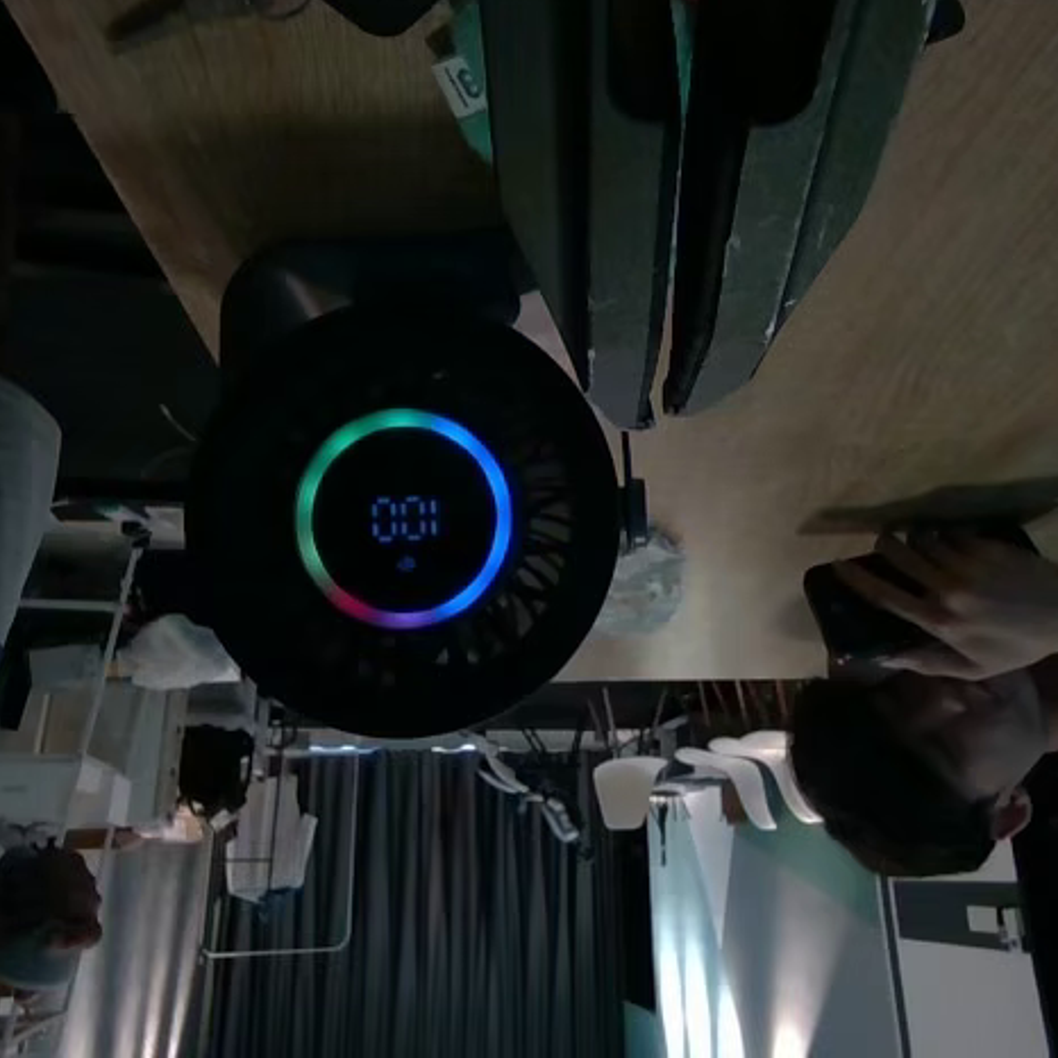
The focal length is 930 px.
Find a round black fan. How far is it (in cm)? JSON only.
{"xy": [407, 507], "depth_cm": 27.1}
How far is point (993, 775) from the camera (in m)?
0.77
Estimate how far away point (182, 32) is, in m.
0.24
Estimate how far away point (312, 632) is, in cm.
27.1
